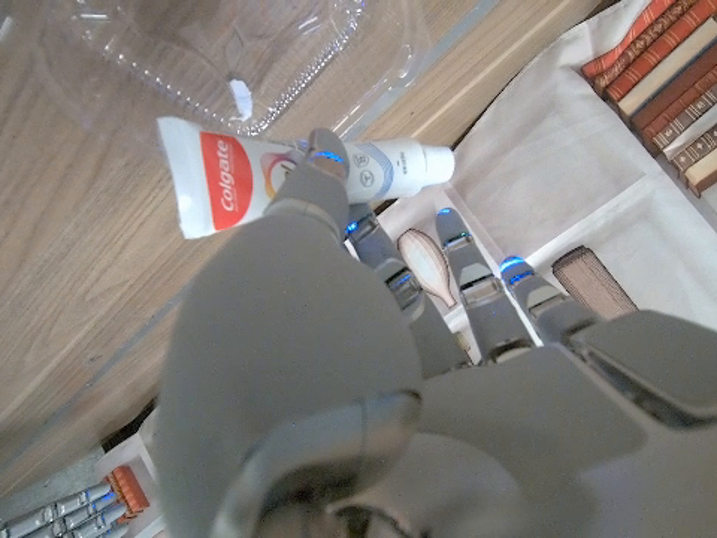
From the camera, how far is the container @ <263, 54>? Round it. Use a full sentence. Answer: The scene depth at the container @ <263, 54> is 20 cm.
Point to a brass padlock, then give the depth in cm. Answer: This image doesn't seem to have a brass padlock in it.
